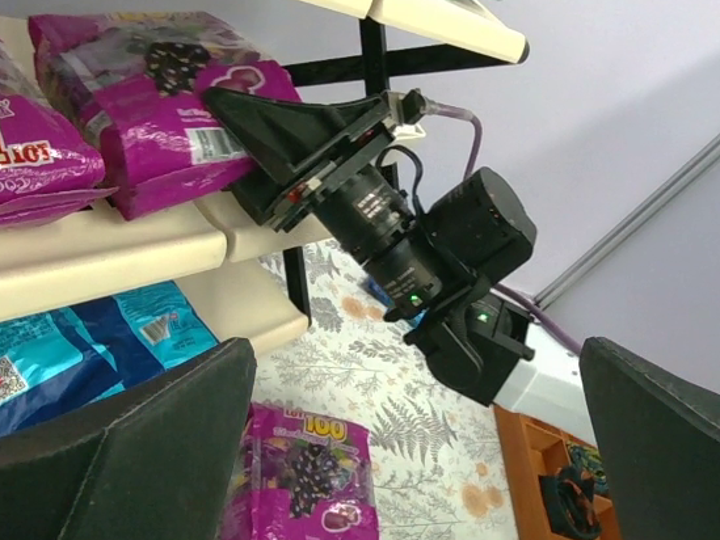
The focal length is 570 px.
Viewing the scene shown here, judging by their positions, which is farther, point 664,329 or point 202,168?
point 664,329

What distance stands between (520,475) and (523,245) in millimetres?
495

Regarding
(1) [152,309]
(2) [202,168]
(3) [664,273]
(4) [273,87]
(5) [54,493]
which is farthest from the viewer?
(3) [664,273]

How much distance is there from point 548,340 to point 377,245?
0.150 m

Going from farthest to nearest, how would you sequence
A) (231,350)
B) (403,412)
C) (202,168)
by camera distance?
(403,412) > (202,168) > (231,350)

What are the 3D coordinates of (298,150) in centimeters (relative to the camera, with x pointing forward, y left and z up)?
(37.8, 3.9, 7.9)

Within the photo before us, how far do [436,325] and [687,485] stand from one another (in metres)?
0.311

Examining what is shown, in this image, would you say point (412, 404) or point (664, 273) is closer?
point (412, 404)

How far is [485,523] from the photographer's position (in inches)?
27.21

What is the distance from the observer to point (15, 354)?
1.445 ft

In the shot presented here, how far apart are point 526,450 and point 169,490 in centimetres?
74.7

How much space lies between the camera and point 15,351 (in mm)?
442

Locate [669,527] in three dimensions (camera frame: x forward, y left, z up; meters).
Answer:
(0.091, -0.053, -0.045)

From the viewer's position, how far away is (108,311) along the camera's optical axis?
512 mm

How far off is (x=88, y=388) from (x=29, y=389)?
0.123 feet

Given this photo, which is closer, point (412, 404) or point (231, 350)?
point (231, 350)

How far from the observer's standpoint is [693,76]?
0.890 m

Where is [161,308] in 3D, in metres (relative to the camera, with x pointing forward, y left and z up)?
(0.549, 0.182, -0.036)

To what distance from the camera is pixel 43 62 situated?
38.1cm

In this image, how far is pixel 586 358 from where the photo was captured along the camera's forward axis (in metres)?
0.140

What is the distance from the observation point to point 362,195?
0.394m

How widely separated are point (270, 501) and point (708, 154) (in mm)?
989

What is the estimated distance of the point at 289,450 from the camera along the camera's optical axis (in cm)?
52.8
